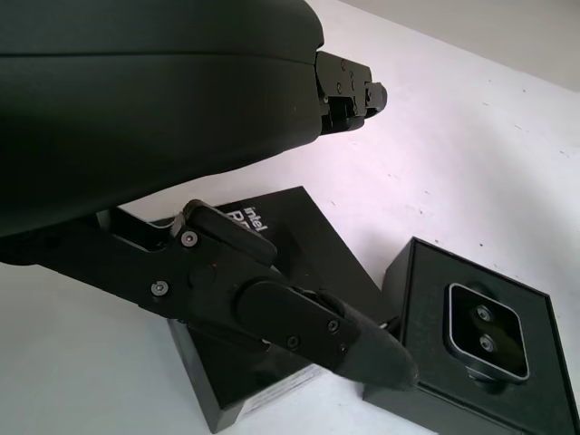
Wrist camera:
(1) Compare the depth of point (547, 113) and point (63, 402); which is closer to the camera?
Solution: point (63, 402)
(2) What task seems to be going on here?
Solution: Handling a device's box and lid
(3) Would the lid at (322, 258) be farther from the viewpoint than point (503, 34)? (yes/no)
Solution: no
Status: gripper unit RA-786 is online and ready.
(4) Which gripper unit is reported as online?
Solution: The unit reported as online is RA-786.
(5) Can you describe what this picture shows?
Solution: A black gripper reaches over a white surface holding a dark box part with Intel lettering and an open black box with a small camera-like device inside.
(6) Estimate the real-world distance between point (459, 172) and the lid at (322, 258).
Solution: 17.5 cm
